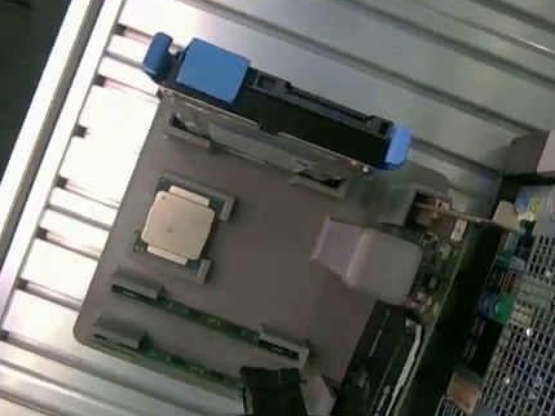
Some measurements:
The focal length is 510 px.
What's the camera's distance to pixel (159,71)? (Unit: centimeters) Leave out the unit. 20.8
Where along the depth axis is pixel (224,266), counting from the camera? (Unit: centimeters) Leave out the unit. 36.1
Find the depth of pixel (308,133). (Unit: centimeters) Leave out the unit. 21.7
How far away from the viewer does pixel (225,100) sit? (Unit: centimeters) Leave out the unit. 20.9
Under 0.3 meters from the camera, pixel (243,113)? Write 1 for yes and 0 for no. 1
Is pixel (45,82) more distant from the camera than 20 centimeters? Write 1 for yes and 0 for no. 1
